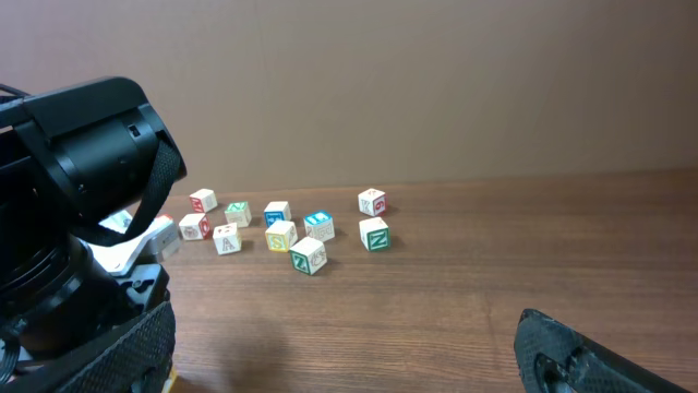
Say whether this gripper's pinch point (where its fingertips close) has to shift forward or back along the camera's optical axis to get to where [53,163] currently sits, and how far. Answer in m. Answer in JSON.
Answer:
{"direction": "forward", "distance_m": 0.068}

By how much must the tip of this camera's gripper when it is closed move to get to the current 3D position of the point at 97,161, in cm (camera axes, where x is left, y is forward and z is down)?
(12.2, 7.8, -5.2)

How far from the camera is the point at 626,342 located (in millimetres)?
289

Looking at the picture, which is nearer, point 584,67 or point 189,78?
point 584,67

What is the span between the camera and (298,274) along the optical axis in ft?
1.388

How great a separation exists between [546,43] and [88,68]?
75.5cm

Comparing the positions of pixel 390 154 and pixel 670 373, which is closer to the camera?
pixel 670 373

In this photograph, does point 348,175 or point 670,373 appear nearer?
point 670,373

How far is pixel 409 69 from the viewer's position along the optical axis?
0.553 metres

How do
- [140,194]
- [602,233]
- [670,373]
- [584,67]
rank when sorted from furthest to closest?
[584,67], [602,233], [670,373], [140,194]

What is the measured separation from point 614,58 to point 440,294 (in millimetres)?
444

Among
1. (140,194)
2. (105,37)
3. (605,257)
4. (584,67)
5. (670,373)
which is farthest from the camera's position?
(105,37)

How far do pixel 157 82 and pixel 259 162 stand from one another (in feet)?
0.722

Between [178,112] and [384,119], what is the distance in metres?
0.369

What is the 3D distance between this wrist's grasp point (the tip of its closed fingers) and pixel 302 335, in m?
0.265

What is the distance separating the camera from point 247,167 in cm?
66.4

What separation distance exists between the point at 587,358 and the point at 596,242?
16.76 inches

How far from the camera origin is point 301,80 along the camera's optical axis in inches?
22.87

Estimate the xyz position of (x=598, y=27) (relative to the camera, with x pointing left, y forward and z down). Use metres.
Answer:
(-0.358, 0.496, -0.238)

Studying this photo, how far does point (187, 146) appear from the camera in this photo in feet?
2.168

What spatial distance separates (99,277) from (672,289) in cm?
47.7

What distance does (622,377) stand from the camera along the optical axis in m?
0.061

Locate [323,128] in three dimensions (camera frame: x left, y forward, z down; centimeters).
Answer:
(3.8, 61.2, -11.6)

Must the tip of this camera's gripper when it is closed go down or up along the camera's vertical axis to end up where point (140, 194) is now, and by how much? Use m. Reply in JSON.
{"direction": "up", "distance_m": 0.035}

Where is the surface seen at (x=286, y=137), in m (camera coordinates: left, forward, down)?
(0.105, 0.628, -0.104)

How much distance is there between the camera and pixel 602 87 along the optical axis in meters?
0.528

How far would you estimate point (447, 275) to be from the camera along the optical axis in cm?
39.0
